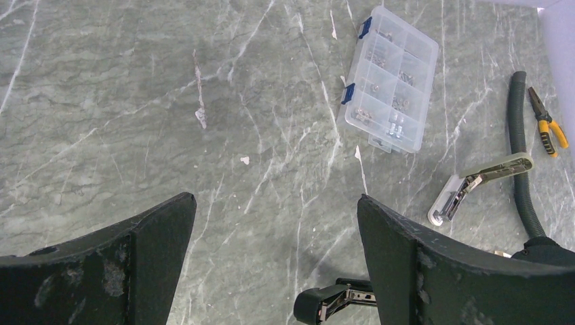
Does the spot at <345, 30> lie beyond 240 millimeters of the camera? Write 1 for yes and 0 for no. 1
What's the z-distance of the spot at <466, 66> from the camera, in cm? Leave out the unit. 58.0
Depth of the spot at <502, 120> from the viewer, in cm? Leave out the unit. 60.4
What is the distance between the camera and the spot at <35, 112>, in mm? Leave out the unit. 307
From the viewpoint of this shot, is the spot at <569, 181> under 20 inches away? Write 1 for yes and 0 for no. 0
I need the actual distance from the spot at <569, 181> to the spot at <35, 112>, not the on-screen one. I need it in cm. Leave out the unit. 99.1
